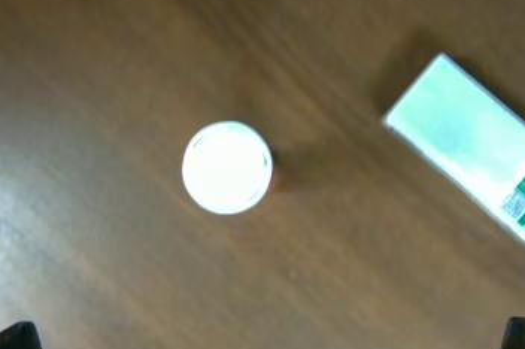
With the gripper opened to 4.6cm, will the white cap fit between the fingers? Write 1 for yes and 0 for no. 1
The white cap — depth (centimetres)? 18.7cm
